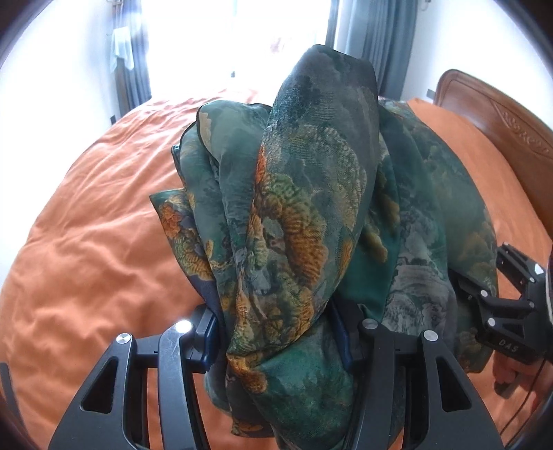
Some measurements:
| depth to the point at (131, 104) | 59.9 inches |
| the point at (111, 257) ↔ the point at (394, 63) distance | 101.2 inches |
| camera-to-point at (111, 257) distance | 7.4 inches |
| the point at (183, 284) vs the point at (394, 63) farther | the point at (394, 63) |
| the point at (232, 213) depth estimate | 3.4 inches |
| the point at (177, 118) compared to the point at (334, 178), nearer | the point at (334, 178) |
